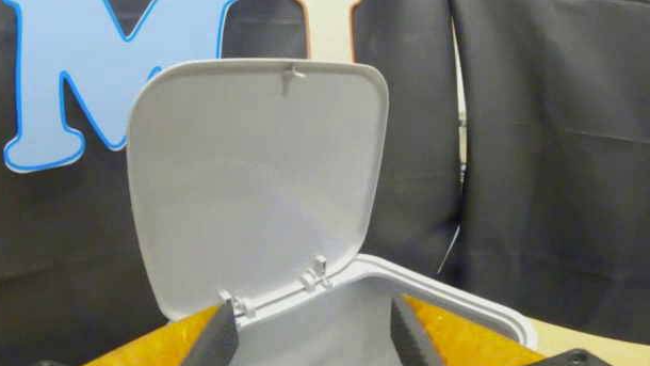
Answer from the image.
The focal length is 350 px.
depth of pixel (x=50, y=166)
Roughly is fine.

Approximately 0.36 m.

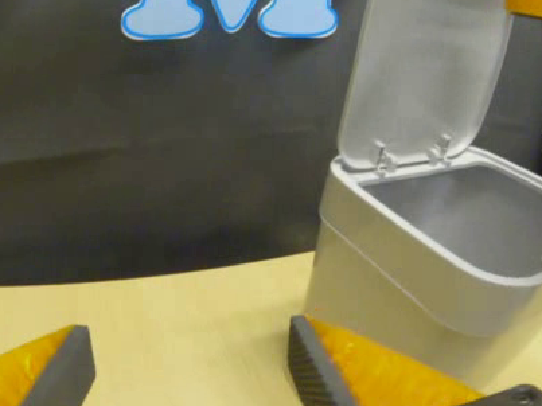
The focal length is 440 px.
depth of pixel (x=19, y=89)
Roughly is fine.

Approximately 0.47 m.

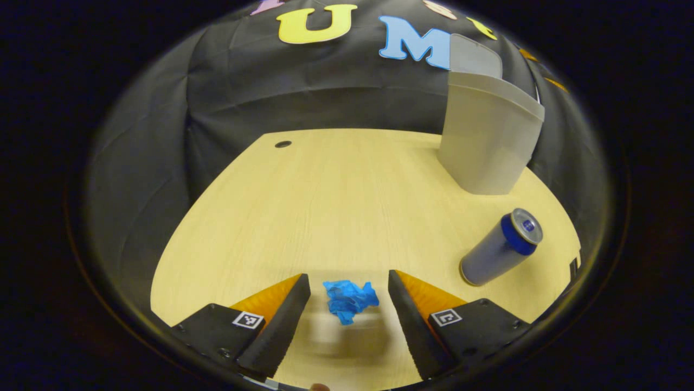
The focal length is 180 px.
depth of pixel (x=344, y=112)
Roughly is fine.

Approximately 0.64 m.

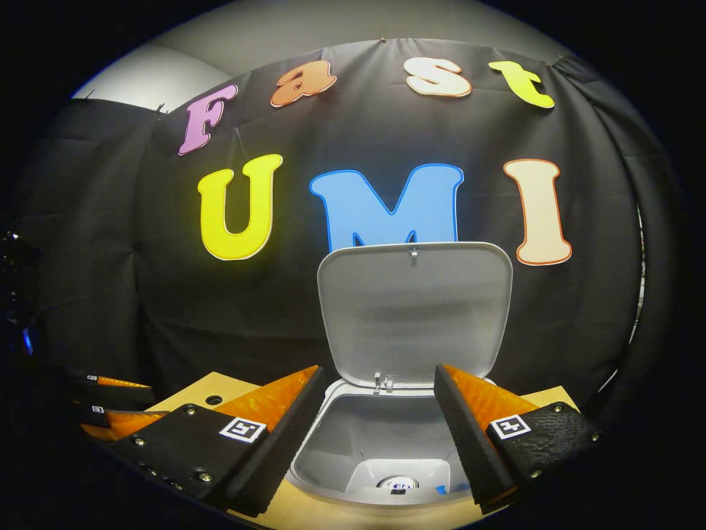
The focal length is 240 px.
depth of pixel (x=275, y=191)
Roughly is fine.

Approximately 0.50 m.

